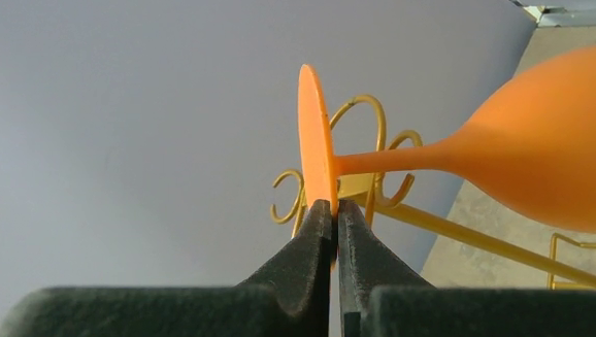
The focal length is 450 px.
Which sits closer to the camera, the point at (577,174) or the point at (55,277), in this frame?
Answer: point at (577,174)
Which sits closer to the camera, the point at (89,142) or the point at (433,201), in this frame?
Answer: point at (89,142)
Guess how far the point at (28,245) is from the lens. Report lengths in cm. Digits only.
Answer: 50.7
